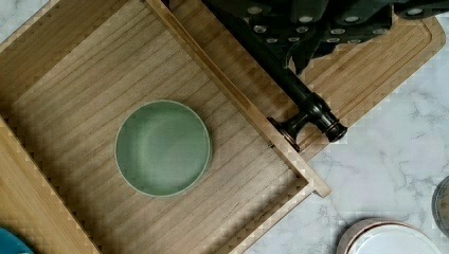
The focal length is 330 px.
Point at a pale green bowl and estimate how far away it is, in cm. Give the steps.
Location: (163, 148)
Edges: (128, 182), (196, 114)
Size in the image = sqrt((196 - 128)^2 + (182 - 114)^2) = 96 px
Real size: about 11.4 cm
Distance = focal length * real size / size in the image = 330 * 11.4 / 96 = 39.2 cm
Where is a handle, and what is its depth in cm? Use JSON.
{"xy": [297, 92], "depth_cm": 36.1}
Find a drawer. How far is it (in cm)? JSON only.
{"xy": [79, 78], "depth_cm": 45.1}
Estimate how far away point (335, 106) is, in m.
0.428
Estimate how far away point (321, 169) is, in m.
0.438
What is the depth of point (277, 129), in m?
0.337
